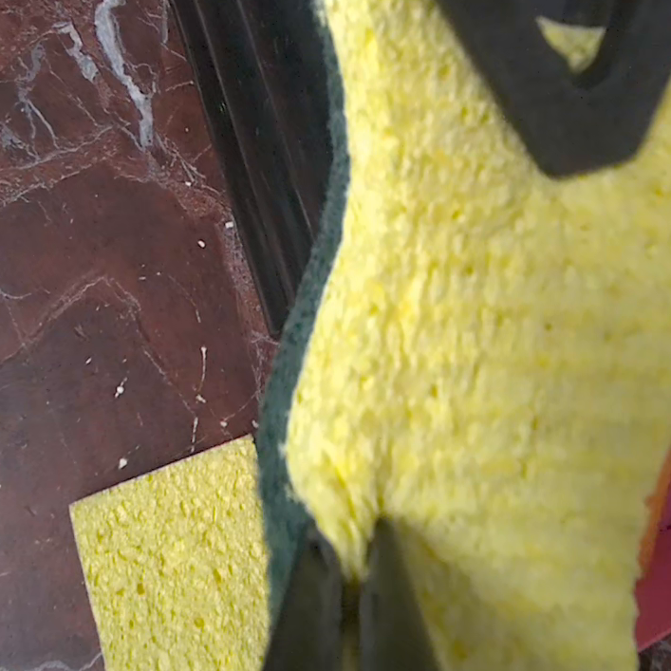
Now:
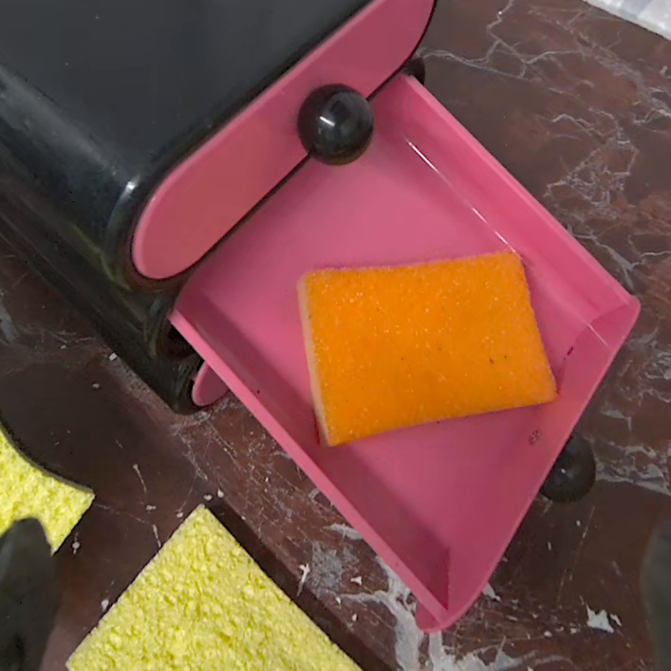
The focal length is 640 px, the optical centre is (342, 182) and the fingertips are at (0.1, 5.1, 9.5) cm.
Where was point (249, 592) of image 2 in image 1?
[256, 550]
